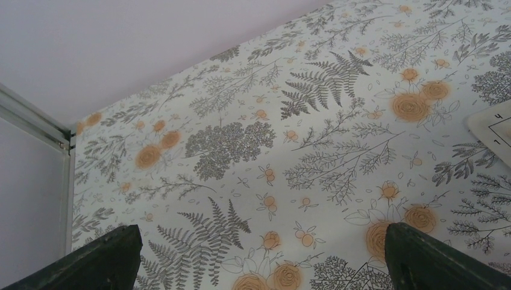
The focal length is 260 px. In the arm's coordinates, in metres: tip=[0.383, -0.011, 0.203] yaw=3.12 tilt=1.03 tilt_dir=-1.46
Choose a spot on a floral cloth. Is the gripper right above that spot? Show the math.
Floral cloth: at (241, 145)
Where the gripper would land: (305, 286)
Gap right in the picture: about -0.069 m
Gap up in the picture: about 0.171 m
Picture right, in the arm's axes = (cos(yaw), sin(yaw)) = (cos(3.12), sin(3.12)) = (-1.000, 0.022)
Picture up, in the arm's axes = (-sin(yaw), cos(yaw)) = (-0.022, -1.000)
Move = gap right * picture right + gap up * picture up = -0.069 * (-1.000, 0.022) + 0.171 * (-0.022, -1.000) = (0.065, -0.173) m
Goal = tip + move = (0.383, -0.011) + (0.065, -0.173) = (0.448, -0.184) m
Distance to move = sqrt(0.065^2 + (-0.173)^2) = 0.185 m
Lined up (within 0.02 m)? 0.185 >= 0.02, so no
